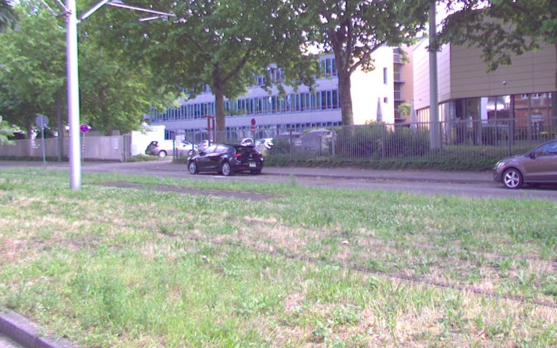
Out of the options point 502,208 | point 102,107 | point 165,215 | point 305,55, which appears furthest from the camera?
point 102,107

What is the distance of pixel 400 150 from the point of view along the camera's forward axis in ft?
80.3

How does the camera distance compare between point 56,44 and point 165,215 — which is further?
point 56,44

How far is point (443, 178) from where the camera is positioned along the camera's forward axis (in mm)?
19063

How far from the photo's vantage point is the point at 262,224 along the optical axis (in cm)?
919

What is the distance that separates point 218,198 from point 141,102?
111 feet

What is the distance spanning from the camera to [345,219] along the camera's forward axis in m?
9.41

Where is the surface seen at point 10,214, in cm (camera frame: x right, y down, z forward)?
(-542, 77, 1241)

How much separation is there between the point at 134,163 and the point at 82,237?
3495 centimetres

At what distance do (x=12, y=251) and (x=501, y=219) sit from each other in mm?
6739

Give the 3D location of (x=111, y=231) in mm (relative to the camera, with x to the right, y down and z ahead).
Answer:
(-2585, 866, 9312)

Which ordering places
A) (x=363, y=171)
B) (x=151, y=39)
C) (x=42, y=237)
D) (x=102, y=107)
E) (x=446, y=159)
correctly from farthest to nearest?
(x=102, y=107), (x=151, y=39), (x=363, y=171), (x=446, y=159), (x=42, y=237)

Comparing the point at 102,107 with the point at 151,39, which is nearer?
the point at 151,39

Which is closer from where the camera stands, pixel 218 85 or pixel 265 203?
pixel 265 203

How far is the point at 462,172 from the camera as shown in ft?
68.0

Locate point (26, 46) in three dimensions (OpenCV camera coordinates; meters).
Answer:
(-18.82, -9.49, 44.77)

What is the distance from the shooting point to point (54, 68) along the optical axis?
42823 millimetres

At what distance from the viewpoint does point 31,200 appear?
15792 mm

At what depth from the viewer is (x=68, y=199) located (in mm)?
15447

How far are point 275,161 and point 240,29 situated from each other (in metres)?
6.89

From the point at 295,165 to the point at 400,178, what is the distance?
8.76 m

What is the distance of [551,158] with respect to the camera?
548 inches

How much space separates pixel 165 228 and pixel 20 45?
38618 mm
